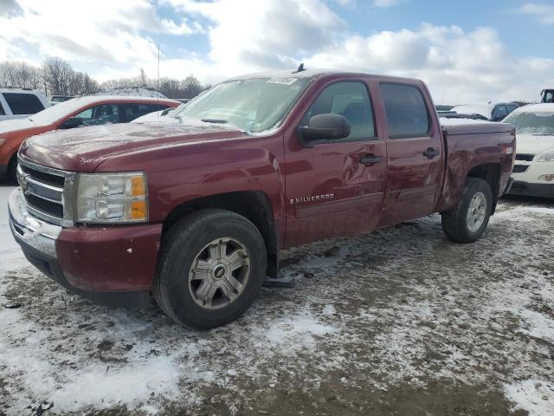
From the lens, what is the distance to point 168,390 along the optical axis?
2.34m

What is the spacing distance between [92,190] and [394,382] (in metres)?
2.01

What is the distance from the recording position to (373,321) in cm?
318

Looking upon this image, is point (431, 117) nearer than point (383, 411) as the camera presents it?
No

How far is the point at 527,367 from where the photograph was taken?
8.79 feet

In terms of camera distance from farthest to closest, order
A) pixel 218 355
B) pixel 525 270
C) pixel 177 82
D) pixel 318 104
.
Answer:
pixel 177 82 > pixel 525 270 > pixel 318 104 > pixel 218 355

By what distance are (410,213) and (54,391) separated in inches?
130

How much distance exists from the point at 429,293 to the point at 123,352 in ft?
8.06

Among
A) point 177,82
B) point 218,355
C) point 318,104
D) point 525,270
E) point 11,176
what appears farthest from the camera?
point 177,82

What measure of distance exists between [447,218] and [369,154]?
1.90m

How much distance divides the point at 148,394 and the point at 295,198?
1.61 meters

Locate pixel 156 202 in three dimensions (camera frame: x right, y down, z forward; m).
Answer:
(-0.70, -0.03, 2.55)

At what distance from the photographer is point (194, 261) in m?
2.77

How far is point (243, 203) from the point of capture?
3164 mm

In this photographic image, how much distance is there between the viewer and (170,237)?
106 inches

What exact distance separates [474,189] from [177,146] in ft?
12.0

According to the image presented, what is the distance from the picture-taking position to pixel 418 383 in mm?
2484

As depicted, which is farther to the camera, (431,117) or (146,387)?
(431,117)

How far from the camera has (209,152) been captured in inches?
109

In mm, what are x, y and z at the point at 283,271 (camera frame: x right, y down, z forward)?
(60, 592, 4113)

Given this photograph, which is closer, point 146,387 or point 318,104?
point 146,387

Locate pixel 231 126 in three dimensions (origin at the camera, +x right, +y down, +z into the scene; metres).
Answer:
(-0.34, -0.60, 3.28)

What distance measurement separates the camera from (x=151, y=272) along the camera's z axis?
2629 mm
